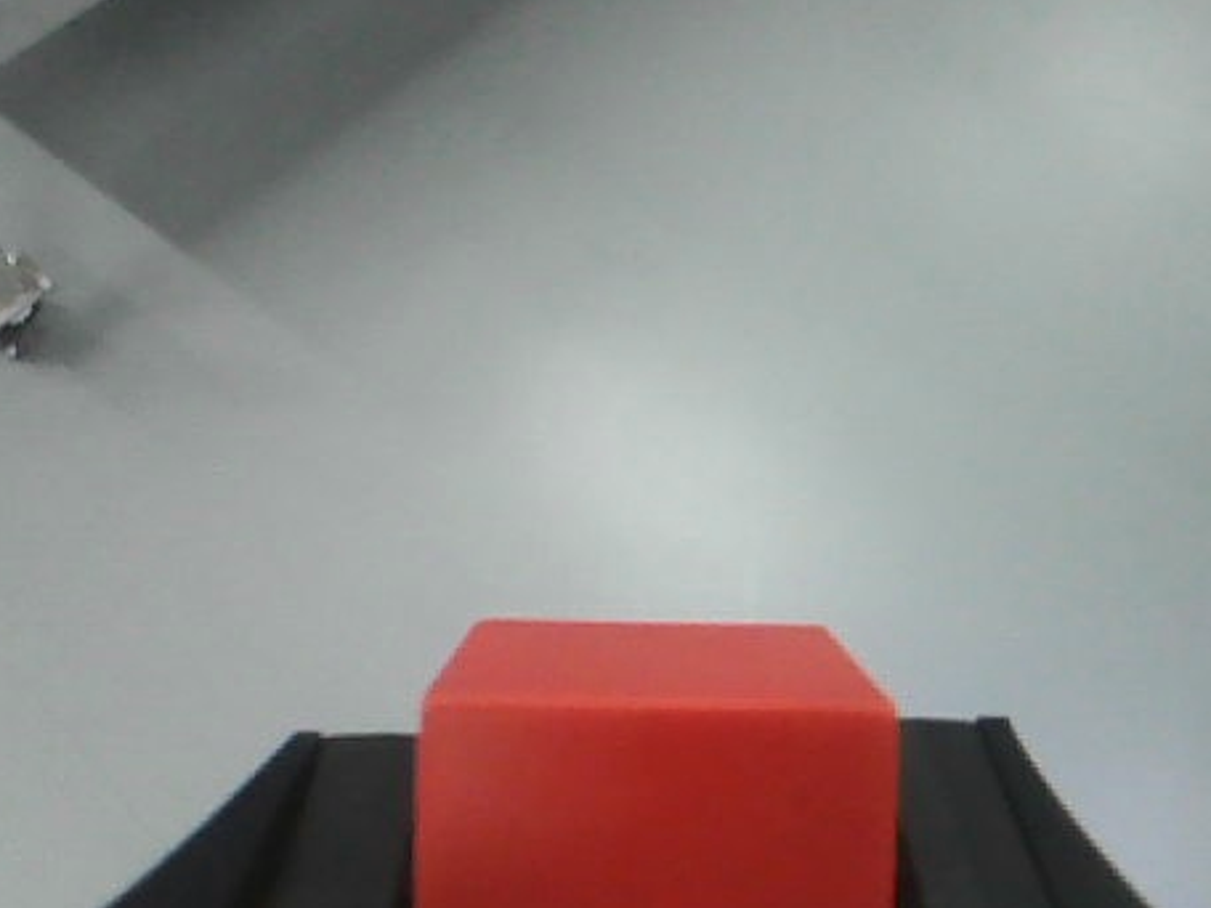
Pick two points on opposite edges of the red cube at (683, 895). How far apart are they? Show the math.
True size ≈ 3.4 cm
Edge pixels: (414, 891), (892, 899)
Apparent size = √((892 − 414)² + (899 − 891)²) = 478 px
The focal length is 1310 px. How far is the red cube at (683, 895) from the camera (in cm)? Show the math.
Distance = focal length × true size ÷ apparent size = 1310 × 3.4 ÷ 478 = 9.3 cm
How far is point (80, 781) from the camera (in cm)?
112.9
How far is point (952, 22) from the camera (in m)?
1.578
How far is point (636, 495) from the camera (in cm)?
126.1
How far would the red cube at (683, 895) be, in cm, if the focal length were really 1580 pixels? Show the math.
Distance = focal length × true size ÷ apparent size = 1580 × 3.4 ÷ 478 = 11.2 cm
